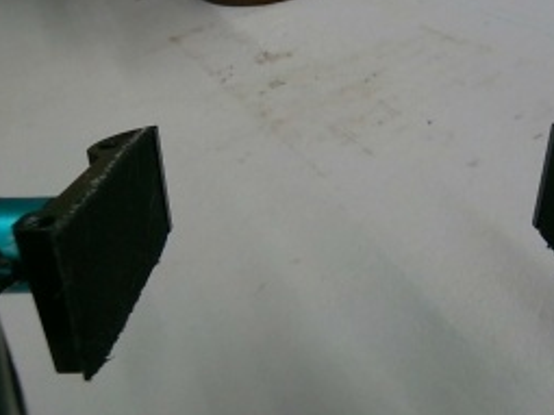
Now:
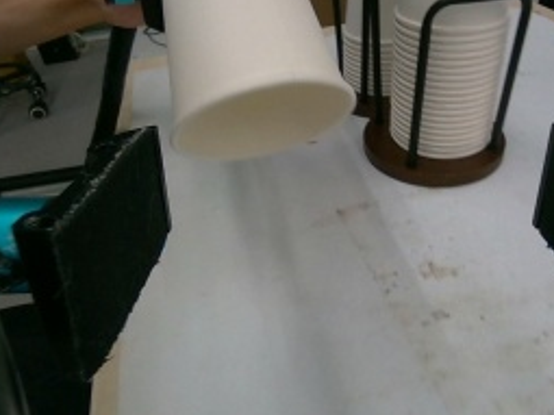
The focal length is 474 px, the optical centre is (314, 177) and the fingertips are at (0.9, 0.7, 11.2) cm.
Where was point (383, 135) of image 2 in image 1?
out of view
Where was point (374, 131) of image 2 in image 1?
out of view
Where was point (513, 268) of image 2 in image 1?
[344, 40]
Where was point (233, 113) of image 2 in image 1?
out of view
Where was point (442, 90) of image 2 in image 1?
out of view
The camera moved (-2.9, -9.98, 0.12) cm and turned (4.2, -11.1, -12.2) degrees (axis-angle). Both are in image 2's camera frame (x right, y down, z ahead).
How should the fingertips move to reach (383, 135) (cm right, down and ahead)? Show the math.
In image 1: out of view, so can't triangulate
Depth ≈ 37.0 cm
Right of the camera = (x - centre x) · depth / focal length = (383 - 314) · 37.0 / 474 = 5.4 cm
Down from the camera = (y - centre y) · depth / focal length = (135 - 177) · 37.0 / 474 = -3.3 cm
From the fingertips = (right, down, depth) - fingertips = (5.4, -3.3, 37.0) - (0.9, 0.7, 11.2) = (4.5, -4.0, 25.8) cm
Between the fingers? no
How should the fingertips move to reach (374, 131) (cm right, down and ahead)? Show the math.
In image 1: out of view, so can't triangulate
Depth ≈ 37.5 cm
Right of the camera = (x - centre x) · depth / focal length = (374 - 314) · 37.5 / 474 = 4.7 cm
Down from the camera = (y - centre y) · depth / focal length = (131 - 177) · 37.5 / 474 = -3.6 cm
From the fingertips = (right, down, depth) - fingertips = (4.7, -3.6, 37.5) - (0.9, 0.7, 11.2) = (3.8, -4.3, 26.3) cm
Between the fingers? no
